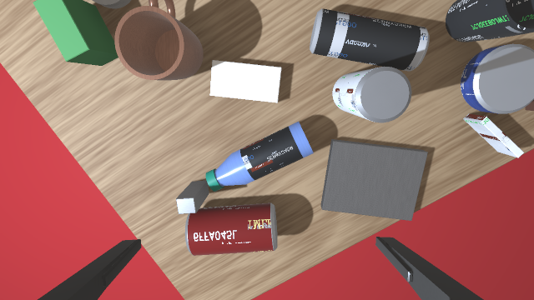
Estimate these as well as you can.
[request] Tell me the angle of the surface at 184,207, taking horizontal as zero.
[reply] 0°
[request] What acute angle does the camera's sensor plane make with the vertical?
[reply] 78°
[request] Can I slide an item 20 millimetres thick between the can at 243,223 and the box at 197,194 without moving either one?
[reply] Nope
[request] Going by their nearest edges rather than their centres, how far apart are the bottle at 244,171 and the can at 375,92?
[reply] 56 millimetres
